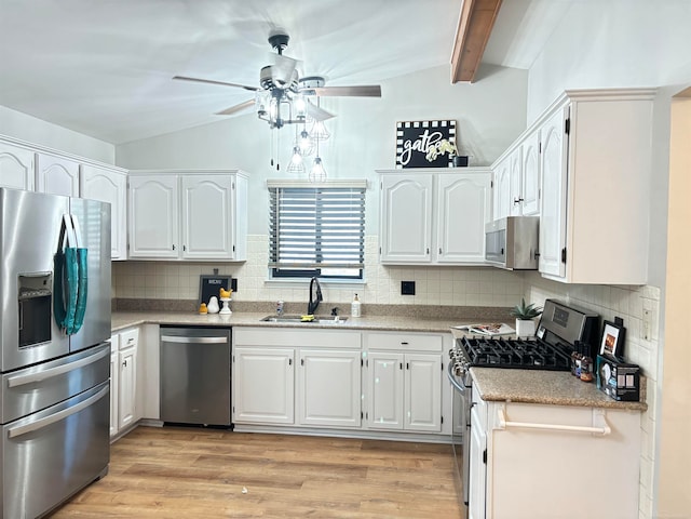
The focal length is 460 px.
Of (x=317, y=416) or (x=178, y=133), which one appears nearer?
(x=317, y=416)

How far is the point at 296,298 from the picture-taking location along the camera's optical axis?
423 centimetres

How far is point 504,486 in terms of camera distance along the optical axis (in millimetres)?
2010

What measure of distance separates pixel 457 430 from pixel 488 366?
0.72m

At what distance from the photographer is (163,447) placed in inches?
136

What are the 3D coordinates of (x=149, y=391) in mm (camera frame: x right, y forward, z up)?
(-1610, 3764, -1086)

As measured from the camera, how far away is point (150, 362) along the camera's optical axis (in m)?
3.75

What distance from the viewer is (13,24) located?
2.18 metres

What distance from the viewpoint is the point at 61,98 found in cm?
311

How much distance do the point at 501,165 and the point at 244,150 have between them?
2.28 metres

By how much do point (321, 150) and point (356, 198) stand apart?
21.1 inches

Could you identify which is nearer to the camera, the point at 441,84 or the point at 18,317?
the point at 18,317

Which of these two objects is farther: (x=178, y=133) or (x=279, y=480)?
(x=178, y=133)

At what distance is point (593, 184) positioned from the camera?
202 centimetres

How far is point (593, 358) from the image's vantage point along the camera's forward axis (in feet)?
7.99

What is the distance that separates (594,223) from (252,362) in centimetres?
268

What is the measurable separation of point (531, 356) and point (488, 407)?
0.67 m

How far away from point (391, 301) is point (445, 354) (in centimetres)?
81

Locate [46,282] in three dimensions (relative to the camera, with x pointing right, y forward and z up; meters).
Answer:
(-1.60, 2.45, -0.12)

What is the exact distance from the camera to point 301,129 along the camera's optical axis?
13.7ft

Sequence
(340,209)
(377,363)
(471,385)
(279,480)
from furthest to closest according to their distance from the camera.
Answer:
(340,209), (377,363), (279,480), (471,385)

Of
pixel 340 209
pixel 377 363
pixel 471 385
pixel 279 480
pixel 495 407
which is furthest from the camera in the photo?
pixel 340 209

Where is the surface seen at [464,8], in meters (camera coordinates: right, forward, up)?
(0.70, 2.67, 1.46)
